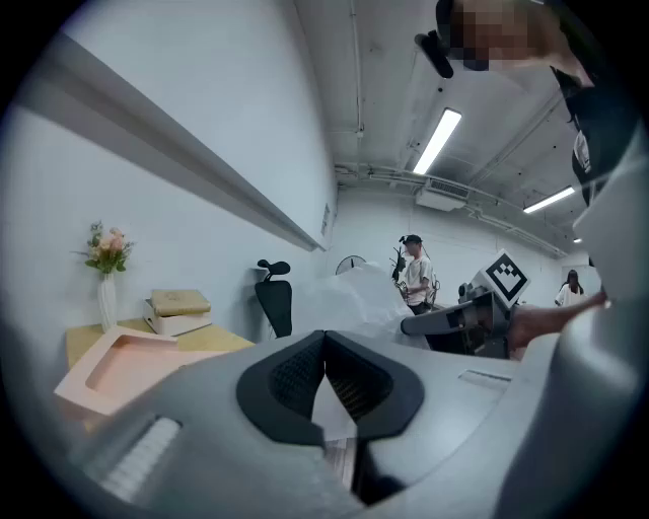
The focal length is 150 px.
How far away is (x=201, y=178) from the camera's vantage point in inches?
24.04

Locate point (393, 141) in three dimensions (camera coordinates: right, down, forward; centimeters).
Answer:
(113.7, -189.7, 204.6)

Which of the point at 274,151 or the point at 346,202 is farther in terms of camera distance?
the point at 346,202

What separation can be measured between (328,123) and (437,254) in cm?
347.6

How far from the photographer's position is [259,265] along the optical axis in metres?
1.196

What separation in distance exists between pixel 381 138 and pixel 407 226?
202.4 cm

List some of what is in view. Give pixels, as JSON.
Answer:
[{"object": "sheet", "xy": [353, 295]}]

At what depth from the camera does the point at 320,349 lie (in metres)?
0.093

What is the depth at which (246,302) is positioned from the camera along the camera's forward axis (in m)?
1.185

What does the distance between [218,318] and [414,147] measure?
337.0 cm

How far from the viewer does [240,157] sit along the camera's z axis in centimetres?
65.5

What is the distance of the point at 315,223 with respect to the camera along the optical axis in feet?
7.453

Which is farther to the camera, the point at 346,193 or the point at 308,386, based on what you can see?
the point at 346,193

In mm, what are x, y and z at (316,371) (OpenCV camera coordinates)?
(-5, 77, 88)

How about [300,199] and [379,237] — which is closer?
[300,199]

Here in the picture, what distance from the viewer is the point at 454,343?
0.162 metres

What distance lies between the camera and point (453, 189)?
2.525 m

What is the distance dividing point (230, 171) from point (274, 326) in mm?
1023
